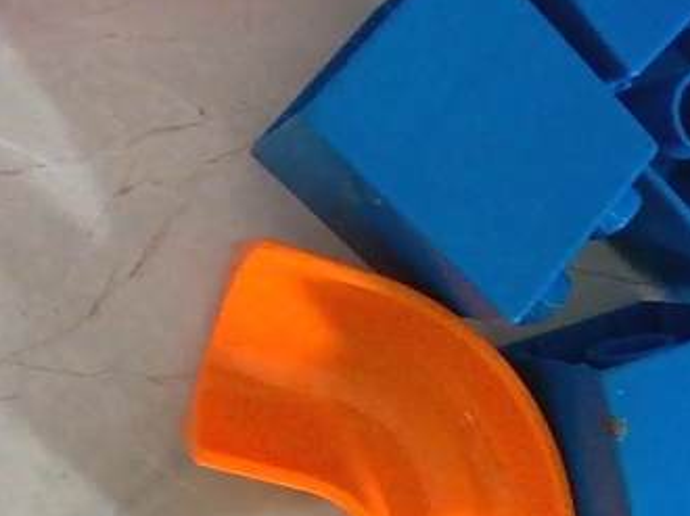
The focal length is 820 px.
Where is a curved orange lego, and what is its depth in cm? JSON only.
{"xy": [346, 389], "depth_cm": 12.5}
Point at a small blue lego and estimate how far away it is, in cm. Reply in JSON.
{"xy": [676, 404], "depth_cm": 11.1}
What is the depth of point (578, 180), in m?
0.105
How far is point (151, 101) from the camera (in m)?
0.123
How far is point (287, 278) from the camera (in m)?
0.118
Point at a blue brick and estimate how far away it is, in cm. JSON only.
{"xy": [456, 143], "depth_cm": 10.1}
